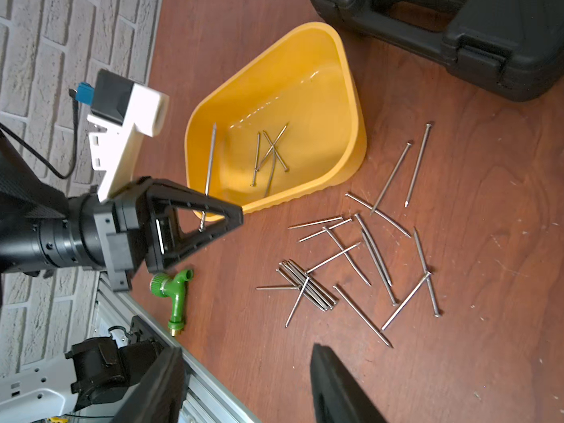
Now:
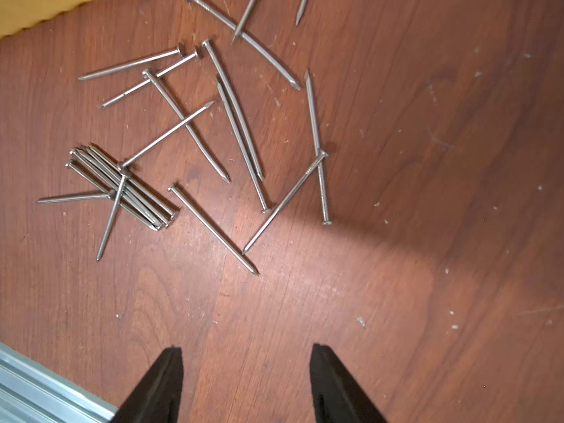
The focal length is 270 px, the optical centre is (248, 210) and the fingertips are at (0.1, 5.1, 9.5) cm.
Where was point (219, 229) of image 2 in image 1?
[364, 313]
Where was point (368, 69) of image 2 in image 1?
[451, 228]
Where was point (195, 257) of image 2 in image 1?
[348, 331]
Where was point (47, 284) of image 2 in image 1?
[252, 339]
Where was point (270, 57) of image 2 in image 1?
[391, 220]
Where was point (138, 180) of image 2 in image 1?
[315, 281]
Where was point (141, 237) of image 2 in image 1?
[314, 315]
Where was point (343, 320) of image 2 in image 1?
[462, 393]
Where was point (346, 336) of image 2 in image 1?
[467, 407]
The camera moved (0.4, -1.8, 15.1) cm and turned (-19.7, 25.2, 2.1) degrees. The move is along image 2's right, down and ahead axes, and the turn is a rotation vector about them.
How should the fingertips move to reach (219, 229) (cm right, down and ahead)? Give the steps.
Match in image 1: (364, 313)
Lens distortion: small, but non-square pixels can throw off triangulation
Estimated depth: about 16.6 cm
Right of the camera = (x - centre x) * depth / focal length = (219 - 248) * 16.6 / 270 = -1.8 cm
Down from the camera = (y - centre y) * depth / focal length = (229 - 210) * 16.6 / 270 = 1.2 cm
Offset = (right, down, depth) - fingertips = (-1.8, 1.2, 16.6) - (0.1, 5.1, 9.5) = (-1.9, -3.9, 7.1) cm
Between the fingers? no
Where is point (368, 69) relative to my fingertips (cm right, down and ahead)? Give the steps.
Match in image 1: (451, 228)
Lens distortion: small, but non-square pixels can throw off triangulation
Estimated depth: about 12.7 cm
Right of the camera: about 5.7 cm
Down from the camera: about -6.2 cm
Offset = (right, down, depth) - fingertips = (5.7, -6.2, 12.7) - (0.1, 5.1, 9.5) = (5.6, -11.3, 3.2) cm
Between the fingers? no
